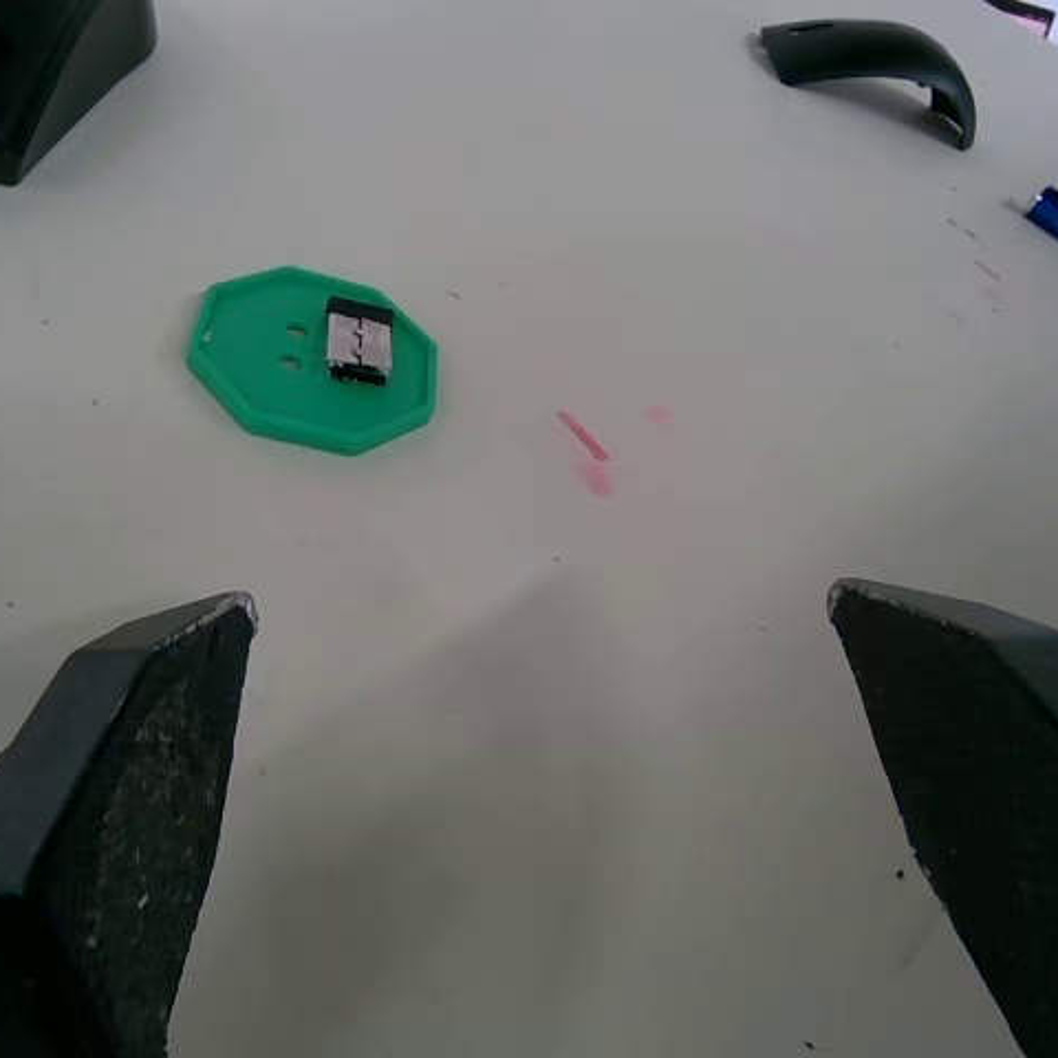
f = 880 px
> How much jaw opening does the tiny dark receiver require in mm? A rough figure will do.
12mm.
